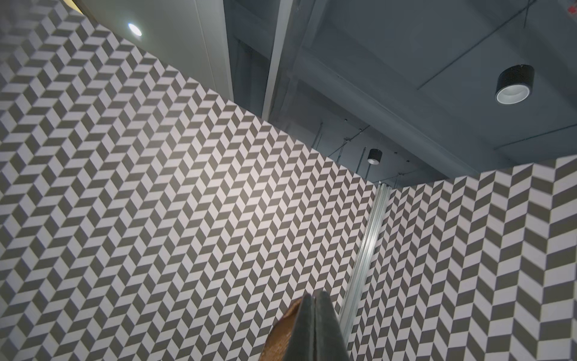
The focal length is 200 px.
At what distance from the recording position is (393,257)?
500mm

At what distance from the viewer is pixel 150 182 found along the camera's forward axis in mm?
448

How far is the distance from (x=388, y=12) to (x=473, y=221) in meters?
1.753

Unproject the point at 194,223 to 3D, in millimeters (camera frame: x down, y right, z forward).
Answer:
(79, -243, 466)

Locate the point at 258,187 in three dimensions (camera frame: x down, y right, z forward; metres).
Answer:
(0.002, -0.105, 0.520)

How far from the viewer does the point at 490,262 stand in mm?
319

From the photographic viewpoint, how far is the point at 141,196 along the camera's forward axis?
0.441 m

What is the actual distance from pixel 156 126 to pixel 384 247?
2.074 ft

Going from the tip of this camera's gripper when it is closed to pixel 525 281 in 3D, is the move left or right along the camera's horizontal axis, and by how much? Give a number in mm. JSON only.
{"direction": "right", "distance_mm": 305}

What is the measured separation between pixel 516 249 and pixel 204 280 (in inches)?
22.54

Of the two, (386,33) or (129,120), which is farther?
(386,33)

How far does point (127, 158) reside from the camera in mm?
442

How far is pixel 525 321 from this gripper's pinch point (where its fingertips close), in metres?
0.350

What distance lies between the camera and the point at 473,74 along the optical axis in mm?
1687

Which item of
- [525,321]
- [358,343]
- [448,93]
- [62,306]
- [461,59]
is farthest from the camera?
[448,93]

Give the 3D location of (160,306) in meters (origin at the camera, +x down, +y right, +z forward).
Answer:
(0.238, -0.298, 0.429)

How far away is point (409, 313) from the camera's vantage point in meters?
0.404

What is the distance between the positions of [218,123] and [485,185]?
58.1 centimetres

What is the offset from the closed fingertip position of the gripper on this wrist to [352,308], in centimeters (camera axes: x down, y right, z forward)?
(25.5, 13.7, 45.1)

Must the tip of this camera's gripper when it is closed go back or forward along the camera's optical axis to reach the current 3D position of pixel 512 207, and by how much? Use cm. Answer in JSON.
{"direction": "forward", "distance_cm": 22.7}

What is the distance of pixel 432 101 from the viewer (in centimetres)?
205.7

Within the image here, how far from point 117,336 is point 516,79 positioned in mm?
1858

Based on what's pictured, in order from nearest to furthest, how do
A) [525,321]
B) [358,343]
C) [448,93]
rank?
[525,321] < [358,343] < [448,93]

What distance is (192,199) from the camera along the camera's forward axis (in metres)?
0.470

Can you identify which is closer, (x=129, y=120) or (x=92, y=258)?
(x=92, y=258)

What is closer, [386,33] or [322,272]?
[322,272]

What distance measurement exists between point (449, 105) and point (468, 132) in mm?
417
